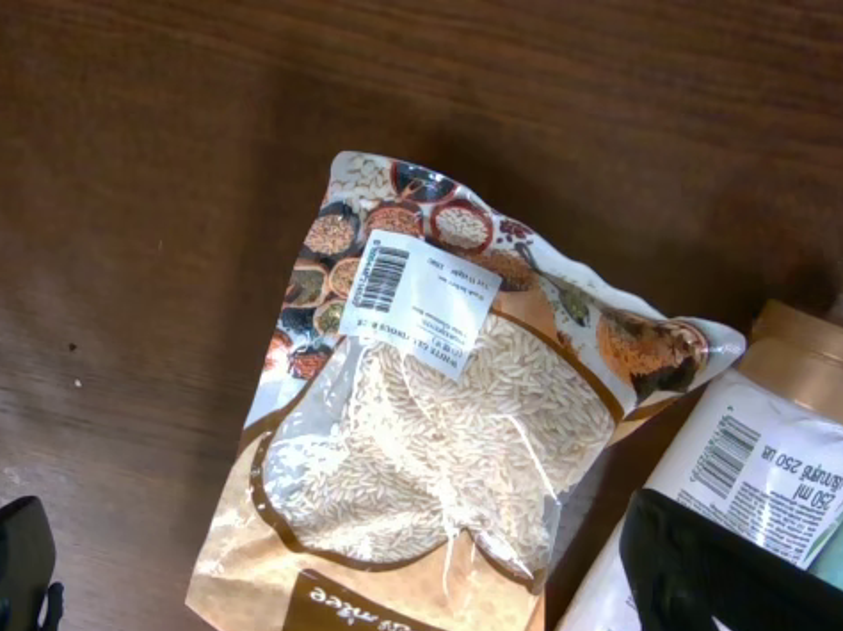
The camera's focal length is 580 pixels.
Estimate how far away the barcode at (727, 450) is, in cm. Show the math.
True size ≈ 2.3 cm
Opposite edges: (708, 485), (742, 425)
Size in pixels = √((742 − 708)² + (485 − 425)²) = 69 px
Distance = focal length × true size ÷ size in pixels = 580 × 2.3 ÷ 69 = 19.3 cm
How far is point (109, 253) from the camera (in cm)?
22.9
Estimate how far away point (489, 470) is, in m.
0.203
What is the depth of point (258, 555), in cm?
24.5
